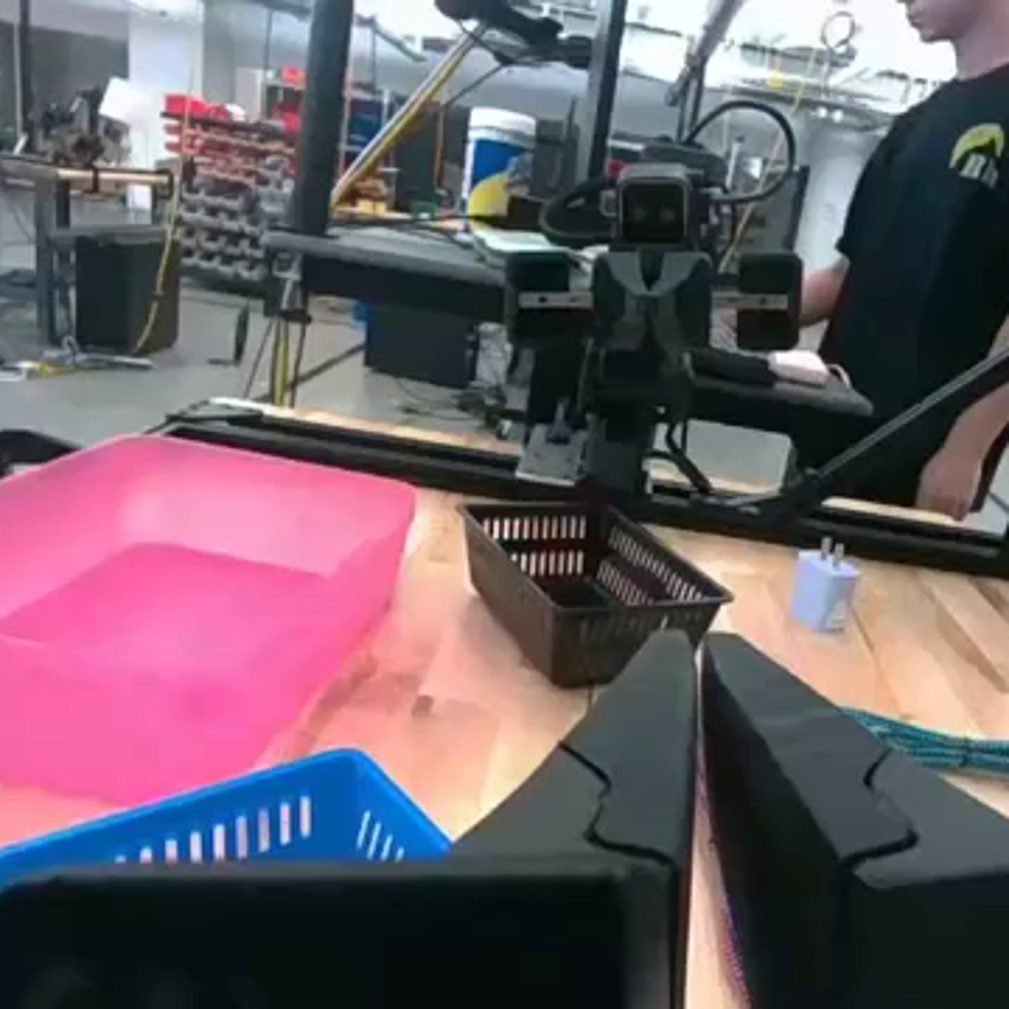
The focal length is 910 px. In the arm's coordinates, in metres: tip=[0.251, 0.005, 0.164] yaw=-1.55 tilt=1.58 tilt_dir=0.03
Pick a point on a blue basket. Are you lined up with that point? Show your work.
Blue basket: pixel (318, 811)
Spot straight below the gripper: below the image
Error right in the image ≈ -0.090 m
Error up in the image ≈ 0.175 m
Image right, in the arm's axes = (cos(yaw), sin(yaw)) = (cos(-1.55), sin(-1.55)) = (0.021, -1.000)
Image up, in the arm's axes = (-sin(yaw), cos(yaw)) = (1.000, 0.021)
Move = error right × image right + error up × image up = -0.090 × (0.021, -1.000) + 0.175 × (1.000, 0.021) = (0.173, 0.094) m
New position = tip + move = (0.251, 0.005) + (0.173, 0.094) = (0.424, 0.099) m
Length of the move = √(0.173² + 0.094²) = 0.197 m
Lined up (within 0.02 m)? 0.197 ≥ 0.02, so no
